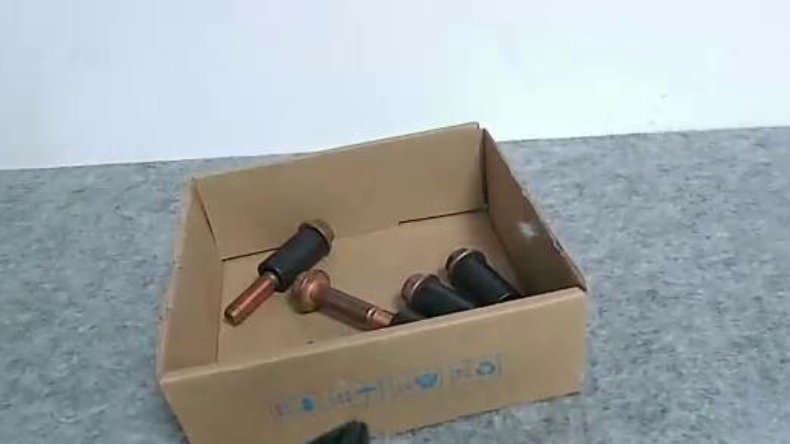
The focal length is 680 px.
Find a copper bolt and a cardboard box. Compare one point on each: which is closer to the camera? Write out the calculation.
Copper bolt: at (314, 294), depth ≈ 31.9 cm
Cardboard box: at (257, 388), depth ≈ 23.7 cm
Comparison: 23.7 < 31.9
Closer to the camera: cardboard box
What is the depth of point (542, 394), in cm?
26.7
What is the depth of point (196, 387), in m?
0.232
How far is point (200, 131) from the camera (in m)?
0.463
